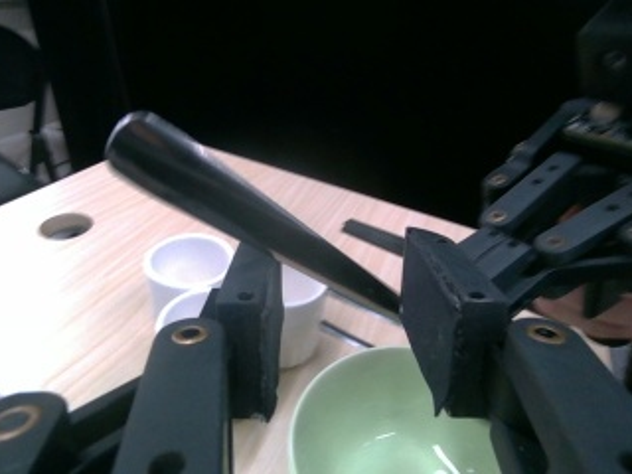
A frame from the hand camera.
Q1. Tell me by how much the green bowl at pixel <378, 423> is farther from the camera than pixel <194, 162>.
[A] 104 millimeters
[B] 342 millimeters
[C] 188 millimeters
[D] 57 millimeters
A1. C

Q2. distance camera pixel <627, 111>
[A] 163 millimeters
[B] 526 millimeters
[C] 91 millimeters
[D] 292 millimeters
A2. A

Q3. I'd like to know the distance between the black tapered utensil at pixel <210, 186> and the green bowl at pixel <378, 423>.
[A] 226 millimeters
[B] 435 millimeters
A3. A

Q4. Please tell me the depth of pixel <478, 295> as seen from the camera.
[A] 75 millimeters
[B] 110 millimeters
A4. A

Q5. Which is the far one, pixel <619, 269> or the black tapered utensil at pixel <210, 186>?
[A] pixel <619, 269>
[B] the black tapered utensil at pixel <210, 186>
A5. A

Q6. what depth is pixel <392, 362> at
[A] 244 millimeters
[B] 393 millimeters
[C] 633 millimeters
[D] 1019 millimeters
A6. A

Q7. How far is pixel <619, 269> away from pixel <66, 340>?
[A] 881 millimeters
[B] 549 millimeters
[C] 343 millimeters
[D] 1412 millimeters
A7. C

